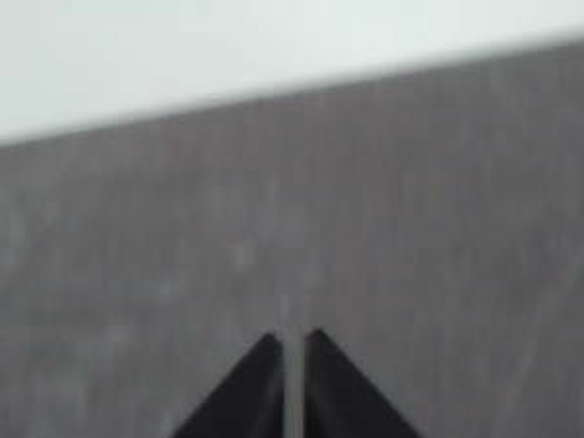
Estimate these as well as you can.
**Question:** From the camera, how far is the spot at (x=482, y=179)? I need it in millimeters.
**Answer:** Around 516 millimeters

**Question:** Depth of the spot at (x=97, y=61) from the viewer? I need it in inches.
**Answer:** Around 28.0 inches

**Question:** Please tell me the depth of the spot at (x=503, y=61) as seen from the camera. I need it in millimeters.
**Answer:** Around 688 millimeters

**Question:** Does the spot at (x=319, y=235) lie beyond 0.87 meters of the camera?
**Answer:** No

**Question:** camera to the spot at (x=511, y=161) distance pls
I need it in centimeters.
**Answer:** Around 52.7 centimeters

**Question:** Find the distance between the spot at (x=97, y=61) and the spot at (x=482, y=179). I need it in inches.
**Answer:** Around 13.8 inches

